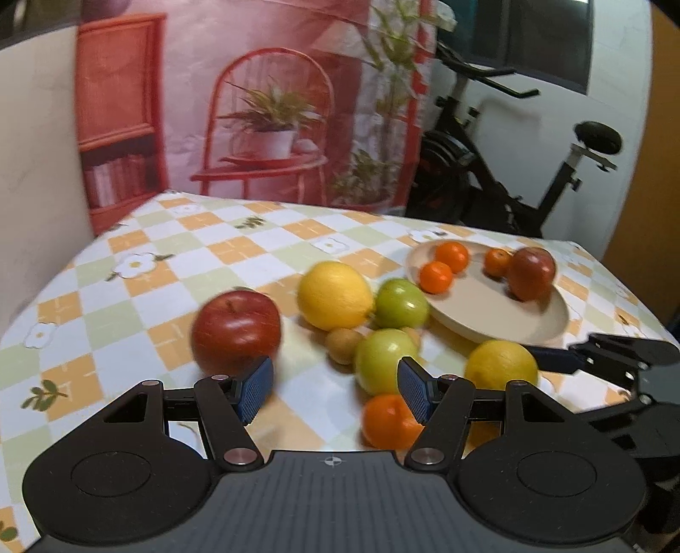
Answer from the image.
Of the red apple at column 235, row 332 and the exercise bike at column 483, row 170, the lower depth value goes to the red apple.
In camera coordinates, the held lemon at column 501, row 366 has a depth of 17.3 cm.
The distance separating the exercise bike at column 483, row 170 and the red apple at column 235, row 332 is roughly 131.4 cm.
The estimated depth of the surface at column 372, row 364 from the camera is 19.2 cm.
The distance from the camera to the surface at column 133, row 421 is 7.4 cm.
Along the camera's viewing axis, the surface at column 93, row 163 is 51.9 cm out.
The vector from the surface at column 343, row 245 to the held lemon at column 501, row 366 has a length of 26.4 cm.
